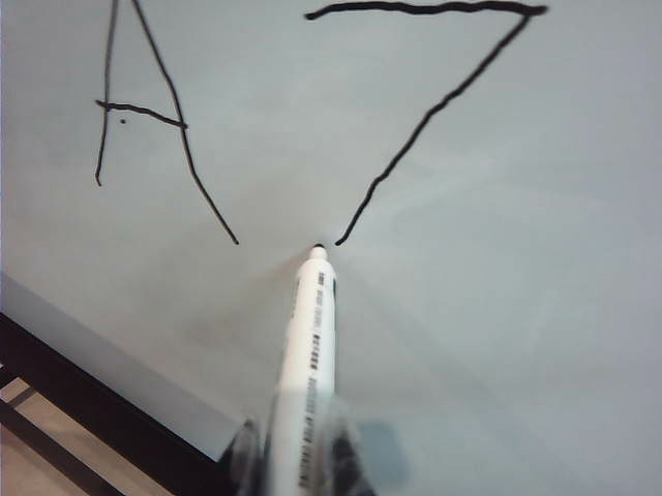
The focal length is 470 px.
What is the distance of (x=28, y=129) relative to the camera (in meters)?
0.27

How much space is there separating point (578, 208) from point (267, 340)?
0.17 metres

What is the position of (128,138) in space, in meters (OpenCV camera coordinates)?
(-0.099, -0.051, 0.225)

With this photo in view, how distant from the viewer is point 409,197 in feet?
0.52

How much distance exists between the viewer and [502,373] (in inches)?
6.81

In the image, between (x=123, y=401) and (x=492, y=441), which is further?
(x=123, y=401)

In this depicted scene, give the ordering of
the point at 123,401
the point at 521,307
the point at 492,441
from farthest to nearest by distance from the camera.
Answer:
1. the point at 123,401
2. the point at 492,441
3. the point at 521,307

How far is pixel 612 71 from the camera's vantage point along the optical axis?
111mm

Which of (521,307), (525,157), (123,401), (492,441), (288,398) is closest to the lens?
(288,398)

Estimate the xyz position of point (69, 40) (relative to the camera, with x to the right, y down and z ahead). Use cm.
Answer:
(-12.0, -9.3, 21.2)

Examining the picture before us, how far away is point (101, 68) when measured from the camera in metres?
0.21

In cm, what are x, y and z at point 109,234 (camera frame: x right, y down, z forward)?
(-13.7, -0.8, 28.3)

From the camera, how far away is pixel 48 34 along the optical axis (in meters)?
0.22

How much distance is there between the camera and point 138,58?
7.65 inches

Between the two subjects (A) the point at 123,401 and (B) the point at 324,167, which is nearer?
(B) the point at 324,167

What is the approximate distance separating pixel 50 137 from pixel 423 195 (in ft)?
0.73

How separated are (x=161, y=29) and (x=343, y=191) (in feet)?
0.31

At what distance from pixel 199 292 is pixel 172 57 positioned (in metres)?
0.13

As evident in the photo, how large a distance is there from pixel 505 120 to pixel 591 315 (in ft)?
0.21

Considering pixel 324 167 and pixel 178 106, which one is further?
pixel 178 106

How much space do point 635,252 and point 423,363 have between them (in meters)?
0.09

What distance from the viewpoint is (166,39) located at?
181 mm

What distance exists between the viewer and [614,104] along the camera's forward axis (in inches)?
4.49
